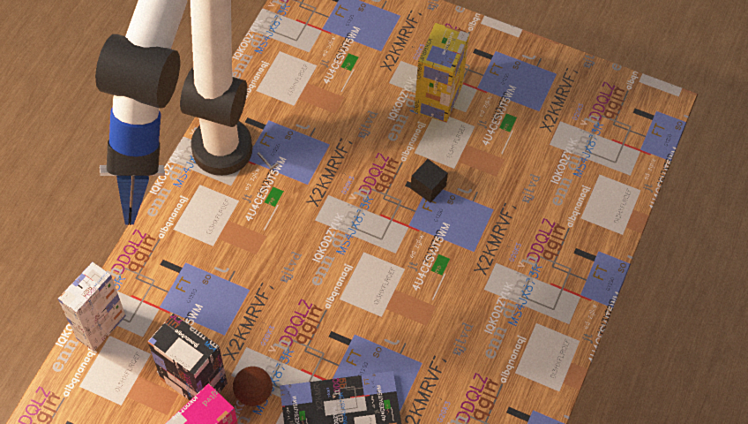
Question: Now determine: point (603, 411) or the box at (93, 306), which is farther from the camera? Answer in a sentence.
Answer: Point (603, 411) is the more distant one.

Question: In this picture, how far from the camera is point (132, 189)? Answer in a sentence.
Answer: Point (132, 189) sits about 1.99 m away.

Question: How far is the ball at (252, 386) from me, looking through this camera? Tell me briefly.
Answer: Approximately 2.15 m.

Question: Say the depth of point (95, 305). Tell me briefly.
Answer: Close to 2.15 m.

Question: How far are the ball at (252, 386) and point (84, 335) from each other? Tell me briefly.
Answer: roughly 0.30 m

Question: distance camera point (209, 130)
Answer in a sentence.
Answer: The camera is 2.33 m from point (209, 130).

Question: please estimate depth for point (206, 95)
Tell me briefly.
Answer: Roughly 2.24 m from the viewpoint.

